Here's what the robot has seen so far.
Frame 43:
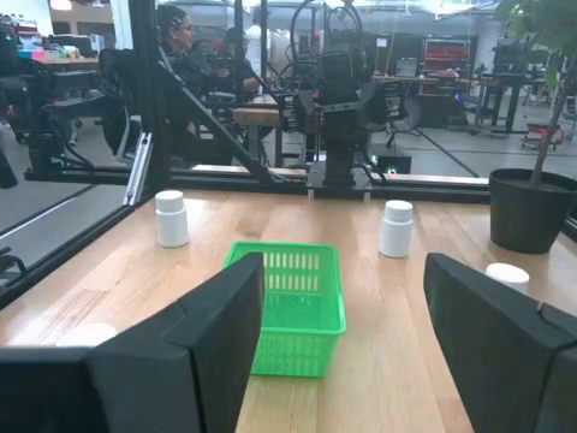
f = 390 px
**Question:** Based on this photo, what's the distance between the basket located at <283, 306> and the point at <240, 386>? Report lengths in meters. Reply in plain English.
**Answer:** The real-world distance between the basket located at <283, 306> and the point at <240, 386> is approximately 0.341 m.

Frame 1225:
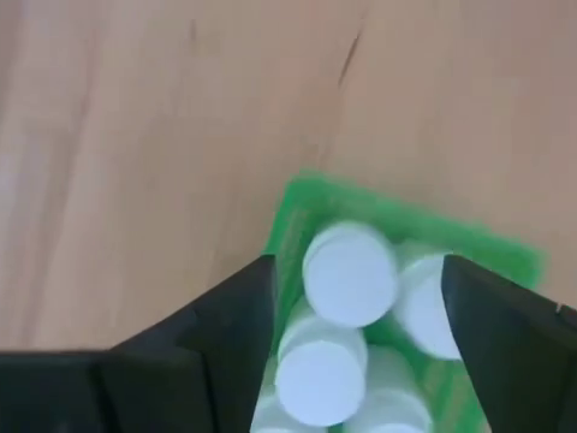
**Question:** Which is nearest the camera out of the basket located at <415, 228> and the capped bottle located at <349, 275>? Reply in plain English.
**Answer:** Comparing how far the basket located at <415, 228> and the capped bottle located at <349, 275> are from the camera, the nearer is the capped bottle.

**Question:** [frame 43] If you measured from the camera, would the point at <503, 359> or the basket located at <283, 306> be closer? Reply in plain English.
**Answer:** Between the point at <503, 359> and the basket located at <283, 306>, the one more in the foreground is the point at <503, 359>.

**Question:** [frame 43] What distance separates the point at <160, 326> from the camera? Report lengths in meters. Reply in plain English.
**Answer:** The point at <160, 326> has a depth from the camera of 0.068 m.

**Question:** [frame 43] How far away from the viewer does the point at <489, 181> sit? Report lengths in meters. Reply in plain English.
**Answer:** From the lens, the point at <489, 181> is about 0.558 m away.

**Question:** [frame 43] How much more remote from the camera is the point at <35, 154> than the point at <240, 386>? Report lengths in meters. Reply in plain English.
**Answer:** Subtracting the depth of the point at <240, 386> from that of the point at <35, 154> gives 0.721 m.

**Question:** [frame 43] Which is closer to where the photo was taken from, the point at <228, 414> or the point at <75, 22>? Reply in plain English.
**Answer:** Between the point at <228, 414> and the point at <75, 22>, the one closer to the camera is the point at <228, 414>.

